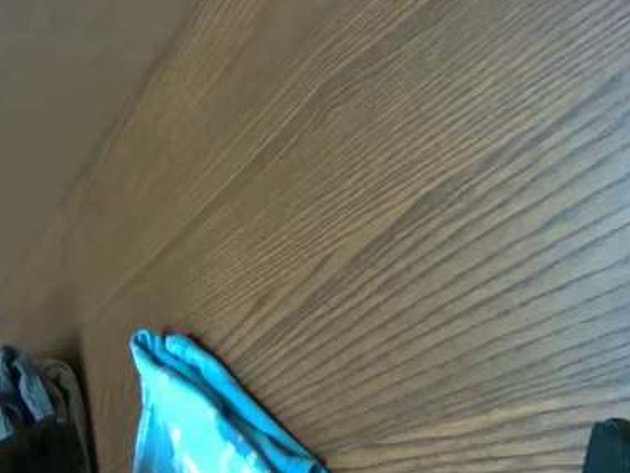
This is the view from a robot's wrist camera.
Query: Does reaching the fabric @ column 221, row 458 mean moving the hand left or right?
Result: left
Query: How far does the camera sit from the fabric @ column 221, row 458 (centimeters)?
Result: That's 40.1 cm.
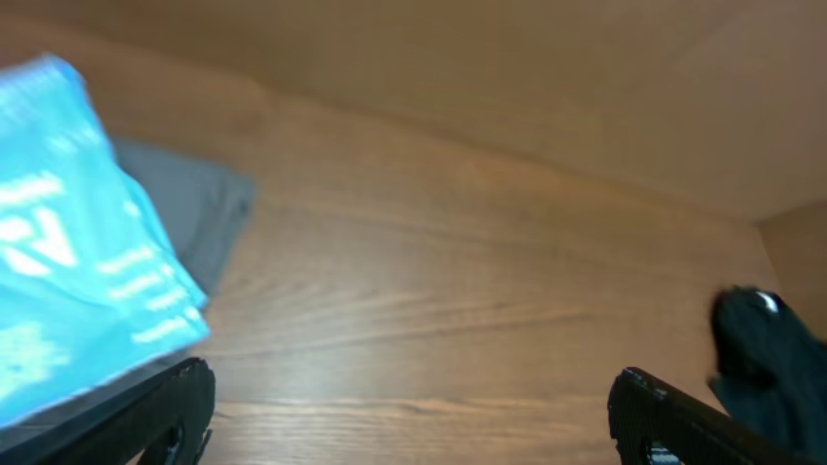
Query: Does reaching the blue cloth @ column 101, row 297 mean moving the hand left or right?
Result: left
Query: How far does the camera sit from the blue cloth @ column 101, row 297 (centimeters)?
Result: That's 30.8 cm.
